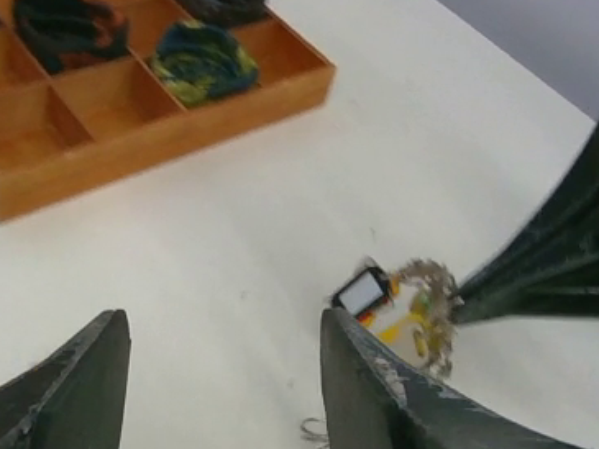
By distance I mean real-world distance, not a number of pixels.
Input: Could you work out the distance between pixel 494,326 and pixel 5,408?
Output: Straight-line distance, pixel 494,326 to pixel 5,408: 0.480 metres.
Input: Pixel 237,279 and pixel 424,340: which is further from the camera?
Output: Of the two, pixel 237,279 and pixel 424,340, the farther is pixel 237,279.
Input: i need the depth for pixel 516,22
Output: Along the camera's viewing axis, pixel 516,22 is 0.861 metres out.
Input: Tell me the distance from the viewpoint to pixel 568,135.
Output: Pixel 568,135 has a depth from the camera of 0.732 metres.
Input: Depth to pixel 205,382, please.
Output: The distance from the camera to pixel 205,382 comes out to 0.424 metres.
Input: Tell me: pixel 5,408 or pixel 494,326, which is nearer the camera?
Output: Between pixel 5,408 and pixel 494,326, the one more in the foreground is pixel 5,408.
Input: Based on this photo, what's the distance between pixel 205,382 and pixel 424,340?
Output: Between pixel 205,382 and pixel 424,340, the distance is 0.159 metres.
